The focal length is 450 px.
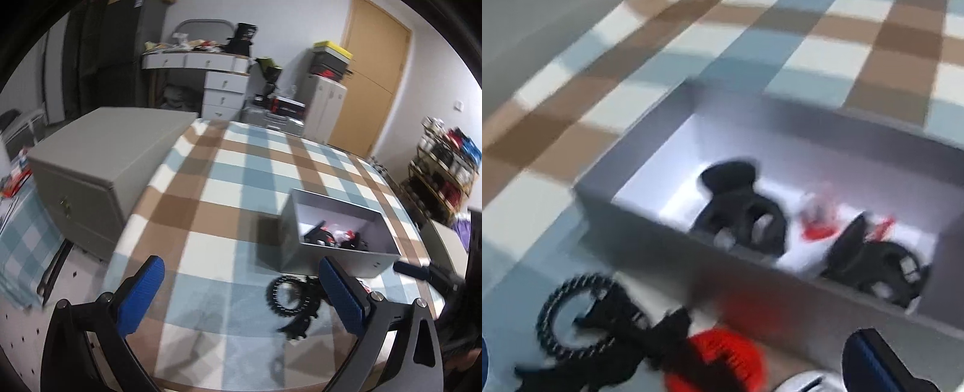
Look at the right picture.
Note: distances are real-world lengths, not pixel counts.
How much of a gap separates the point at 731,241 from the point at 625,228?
50 mm

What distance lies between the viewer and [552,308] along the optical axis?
0.21 meters

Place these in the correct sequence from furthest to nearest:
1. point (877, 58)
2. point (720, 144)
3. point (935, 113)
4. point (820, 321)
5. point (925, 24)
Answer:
point (925, 24) → point (877, 58) → point (935, 113) → point (720, 144) → point (820, 321)

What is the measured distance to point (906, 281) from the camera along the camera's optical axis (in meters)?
0.18

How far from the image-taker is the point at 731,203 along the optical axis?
0.22m

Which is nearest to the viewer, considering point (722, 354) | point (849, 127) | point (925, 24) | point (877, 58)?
point (722, 354)

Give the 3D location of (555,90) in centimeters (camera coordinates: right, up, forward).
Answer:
(-15.4, 10.0, 38.8)

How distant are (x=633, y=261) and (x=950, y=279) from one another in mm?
158

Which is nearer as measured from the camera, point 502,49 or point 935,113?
point 935,113

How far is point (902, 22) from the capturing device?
1.331 ft

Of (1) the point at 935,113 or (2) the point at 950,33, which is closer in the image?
(1) the point at 935,113

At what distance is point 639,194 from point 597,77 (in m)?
0.20

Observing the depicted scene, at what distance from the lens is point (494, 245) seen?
0.26 meters

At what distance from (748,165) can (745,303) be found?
0.07 m

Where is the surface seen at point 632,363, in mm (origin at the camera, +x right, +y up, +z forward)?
(-39, -75, 186)

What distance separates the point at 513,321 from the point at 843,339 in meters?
0.17

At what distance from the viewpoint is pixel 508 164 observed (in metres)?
0.32

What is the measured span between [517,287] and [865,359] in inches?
7.97

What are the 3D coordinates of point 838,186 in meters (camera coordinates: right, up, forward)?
(0.063, 0.005, 0.236)

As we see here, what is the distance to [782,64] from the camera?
0.36 metres

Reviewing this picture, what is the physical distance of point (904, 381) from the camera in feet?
0.27

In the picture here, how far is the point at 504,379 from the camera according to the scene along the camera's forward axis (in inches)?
7.46

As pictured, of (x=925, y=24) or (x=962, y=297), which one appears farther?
(x=925, y=24)
